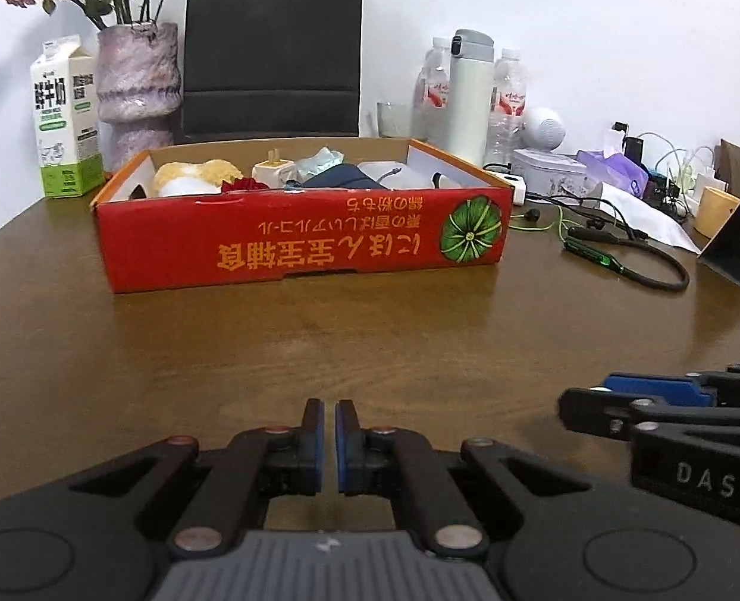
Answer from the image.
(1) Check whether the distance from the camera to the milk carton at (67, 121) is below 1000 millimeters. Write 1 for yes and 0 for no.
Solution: 1
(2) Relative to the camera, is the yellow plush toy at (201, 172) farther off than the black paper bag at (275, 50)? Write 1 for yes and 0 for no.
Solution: 0
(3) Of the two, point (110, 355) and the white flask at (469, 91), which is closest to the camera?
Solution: point (110, 355)
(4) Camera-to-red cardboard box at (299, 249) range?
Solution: 326 millimeters
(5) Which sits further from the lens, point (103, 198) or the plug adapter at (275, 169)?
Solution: the plug adapter at (275, 169)
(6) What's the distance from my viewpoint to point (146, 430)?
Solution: 193 millimeters
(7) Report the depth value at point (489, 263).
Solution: 392 millimeters
